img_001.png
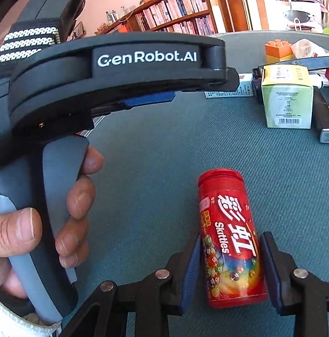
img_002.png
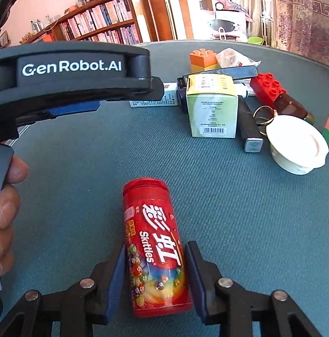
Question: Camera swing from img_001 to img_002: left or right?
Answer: right

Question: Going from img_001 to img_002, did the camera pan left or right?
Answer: right

